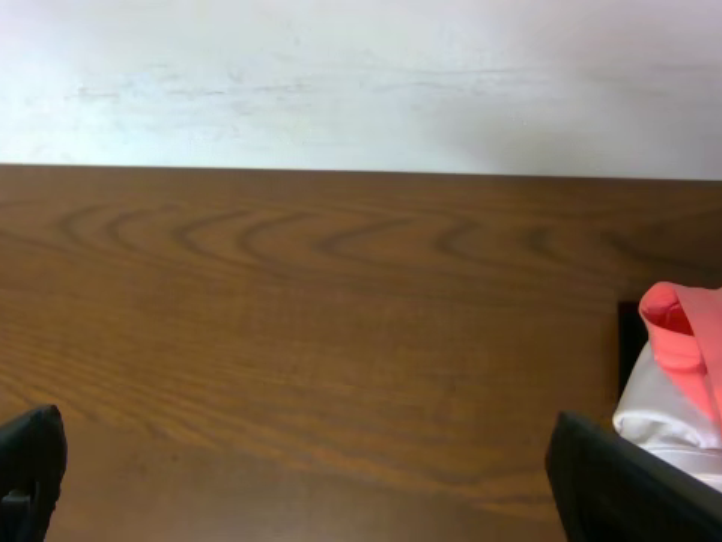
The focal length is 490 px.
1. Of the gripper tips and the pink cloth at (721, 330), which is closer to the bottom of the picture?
The gripper tips
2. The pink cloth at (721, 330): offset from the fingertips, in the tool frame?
26.5 centimeters to the right, 9.4 centimeters down and 19.6 centimeters forward
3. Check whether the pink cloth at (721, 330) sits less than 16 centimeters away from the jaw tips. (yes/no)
No
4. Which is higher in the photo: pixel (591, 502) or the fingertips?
The fingertips
